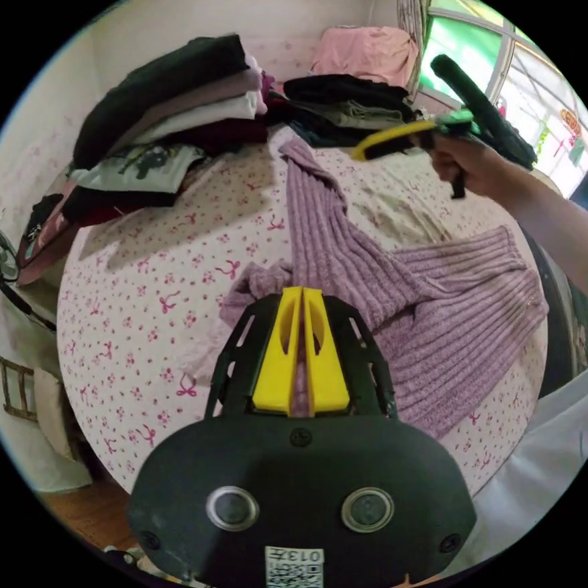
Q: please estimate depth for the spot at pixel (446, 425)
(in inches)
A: It's roughly 4.9 in from the lens.
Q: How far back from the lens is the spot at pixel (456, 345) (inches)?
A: The camera is 6.1 in from the spot at pixel (456, 345).
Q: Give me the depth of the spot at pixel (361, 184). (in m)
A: Estimated at 0.275 m.
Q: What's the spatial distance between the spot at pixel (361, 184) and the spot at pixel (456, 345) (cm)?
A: It comes to 27.7 cm.
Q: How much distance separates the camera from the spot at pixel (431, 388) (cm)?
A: It's 14.0 cm away.
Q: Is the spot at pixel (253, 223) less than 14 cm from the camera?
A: No.
